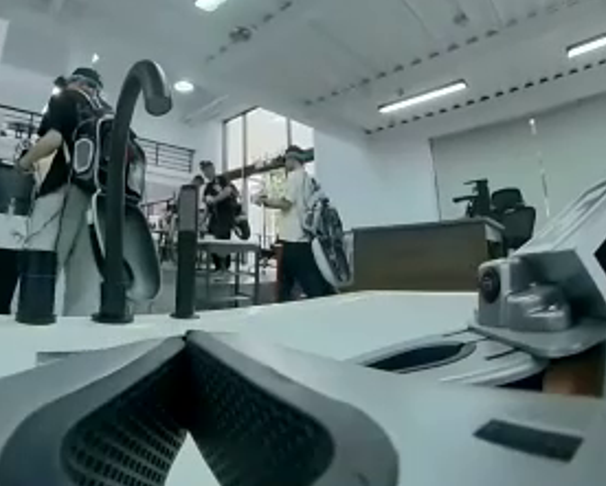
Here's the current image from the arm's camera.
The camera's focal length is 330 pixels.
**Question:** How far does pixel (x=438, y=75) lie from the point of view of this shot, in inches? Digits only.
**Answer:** 153.7

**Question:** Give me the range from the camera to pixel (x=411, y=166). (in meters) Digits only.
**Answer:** 5.838

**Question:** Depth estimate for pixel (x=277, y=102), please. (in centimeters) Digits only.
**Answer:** 448.8

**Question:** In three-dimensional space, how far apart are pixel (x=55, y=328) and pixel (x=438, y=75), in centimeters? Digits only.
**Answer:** 463.2

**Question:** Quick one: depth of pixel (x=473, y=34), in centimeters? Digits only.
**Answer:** 331.6

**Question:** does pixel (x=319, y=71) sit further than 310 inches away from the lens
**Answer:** No

